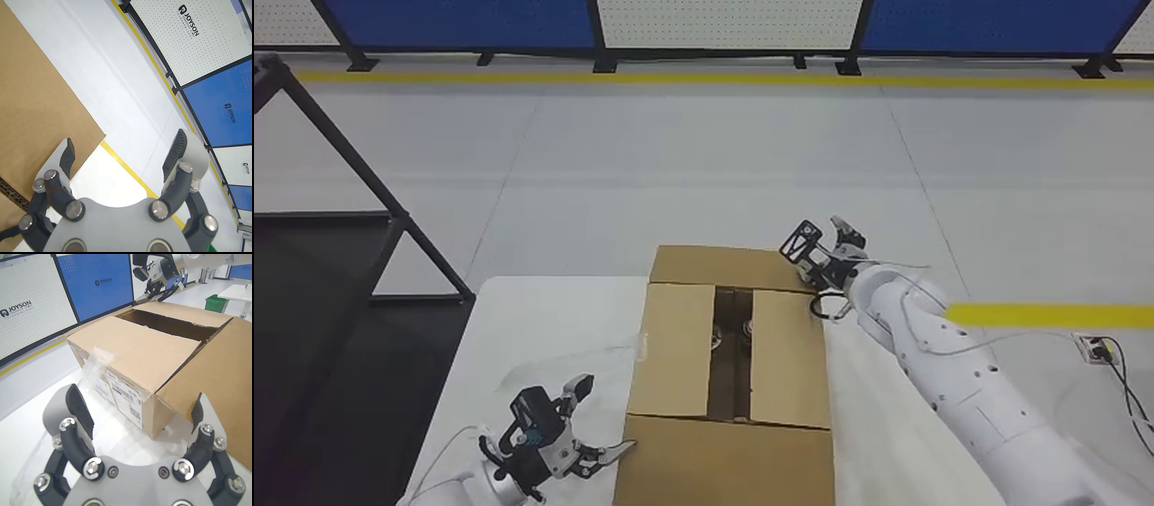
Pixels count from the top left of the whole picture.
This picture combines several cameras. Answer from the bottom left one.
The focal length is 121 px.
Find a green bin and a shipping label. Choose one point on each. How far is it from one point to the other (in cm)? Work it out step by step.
Green bin: at (214, 303), depth ≈ 148.5 cm
Shipping label: at (125, 395), depth ≈ 20.3 cm
Gap in the image plane ≈ 147.9 cm
Depth gap = 148.5 - 20.3 = 128.2 cm
Distance = sqrt(gap in the image plane^2 + depth gap^2) = sqrt(147.9^2 + 128.2^2) = 195.7 cm
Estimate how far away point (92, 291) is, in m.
2.090
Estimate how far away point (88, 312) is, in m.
2.221
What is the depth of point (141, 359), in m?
0.174
